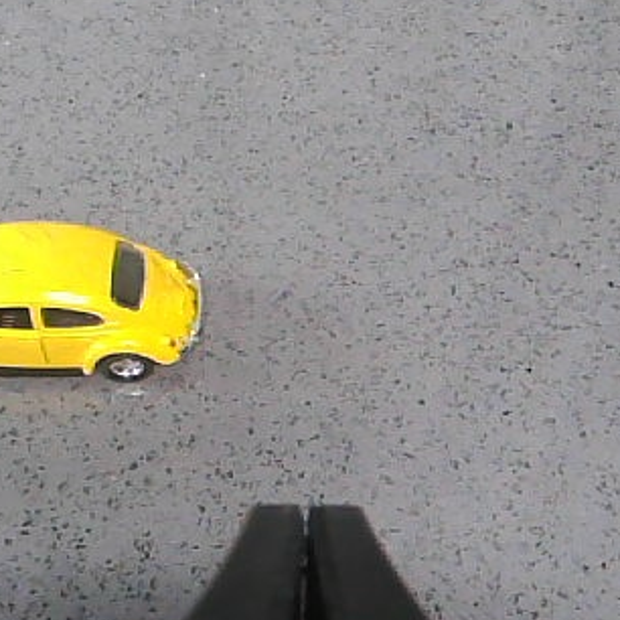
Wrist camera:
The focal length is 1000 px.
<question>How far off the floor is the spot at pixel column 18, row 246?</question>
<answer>0.038m</answer>
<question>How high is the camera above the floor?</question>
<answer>0.286m</answer>
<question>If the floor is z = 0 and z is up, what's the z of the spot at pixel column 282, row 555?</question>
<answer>0.193m</answer>
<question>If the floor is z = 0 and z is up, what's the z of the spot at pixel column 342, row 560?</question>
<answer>0.193m</answer>
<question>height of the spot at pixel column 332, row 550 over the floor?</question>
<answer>0.192m</answer>
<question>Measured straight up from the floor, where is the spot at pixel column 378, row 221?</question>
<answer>0.000m</answer>
